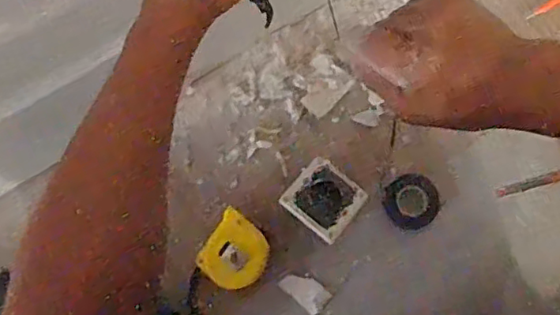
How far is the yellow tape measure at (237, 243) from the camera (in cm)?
68.1
